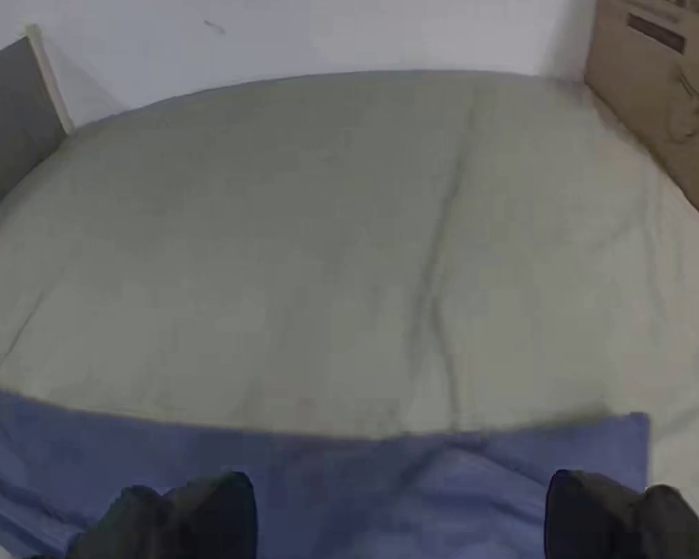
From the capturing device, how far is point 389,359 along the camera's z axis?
0.32 m

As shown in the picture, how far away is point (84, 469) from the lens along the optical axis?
0.852 ft

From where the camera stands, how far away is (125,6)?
0.80m

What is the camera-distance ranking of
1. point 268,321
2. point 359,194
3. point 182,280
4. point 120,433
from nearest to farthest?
point 120,433, point 268,321, point 182,280, point 359,194

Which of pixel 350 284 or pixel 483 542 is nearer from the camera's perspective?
pixel 483 542

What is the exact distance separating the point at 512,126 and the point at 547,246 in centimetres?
31.8

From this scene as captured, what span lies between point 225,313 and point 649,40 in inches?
32.80

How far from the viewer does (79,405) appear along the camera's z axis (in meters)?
0.32

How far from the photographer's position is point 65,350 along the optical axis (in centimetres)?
36.7

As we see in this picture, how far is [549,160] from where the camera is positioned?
0.52 metres

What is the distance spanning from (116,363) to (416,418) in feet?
0.95

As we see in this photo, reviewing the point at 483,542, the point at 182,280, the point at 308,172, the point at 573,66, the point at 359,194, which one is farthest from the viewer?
the point at 573,66

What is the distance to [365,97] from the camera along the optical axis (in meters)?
0.75

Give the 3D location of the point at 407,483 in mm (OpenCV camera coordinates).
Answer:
(36, 135, 236)

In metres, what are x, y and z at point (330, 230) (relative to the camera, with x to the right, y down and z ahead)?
(-0.022, -0.055, 0.444)

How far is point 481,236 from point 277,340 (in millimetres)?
239

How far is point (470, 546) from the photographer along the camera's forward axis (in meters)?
0.20

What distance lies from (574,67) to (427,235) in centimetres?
79.6

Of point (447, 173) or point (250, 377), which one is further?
point (447, 173)

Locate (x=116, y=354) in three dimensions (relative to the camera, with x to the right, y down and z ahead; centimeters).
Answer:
(-23.7, 7.0, 35.6)

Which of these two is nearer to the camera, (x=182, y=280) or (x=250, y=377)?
(x=250, y=377)

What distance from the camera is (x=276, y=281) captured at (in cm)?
39.6

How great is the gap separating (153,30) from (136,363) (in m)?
0.96
